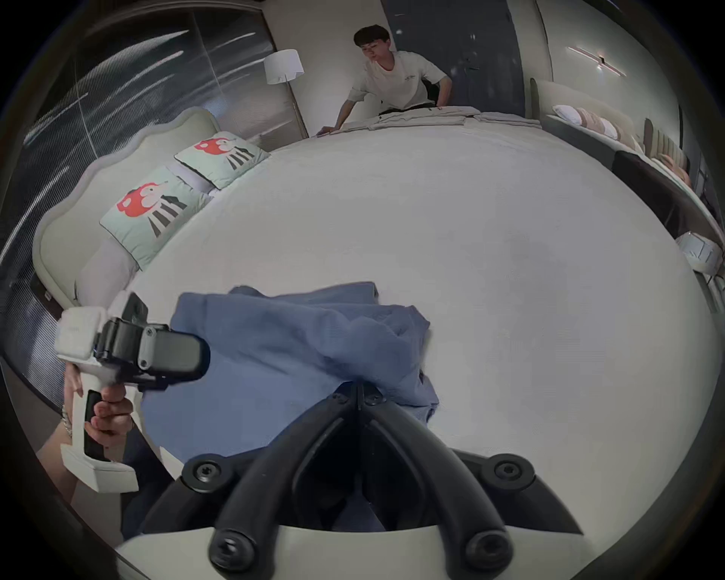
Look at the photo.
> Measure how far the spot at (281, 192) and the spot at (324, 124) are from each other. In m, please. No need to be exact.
That's roughly 2.54 meters.
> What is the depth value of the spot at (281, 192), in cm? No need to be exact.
It's 43 centimeters away.
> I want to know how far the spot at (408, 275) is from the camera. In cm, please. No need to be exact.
The depth is 18 centimeters.
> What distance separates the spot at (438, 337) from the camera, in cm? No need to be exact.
14 centimeters from the camera.
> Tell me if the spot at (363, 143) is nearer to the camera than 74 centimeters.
Yes.
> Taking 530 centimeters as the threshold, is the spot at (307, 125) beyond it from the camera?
No.
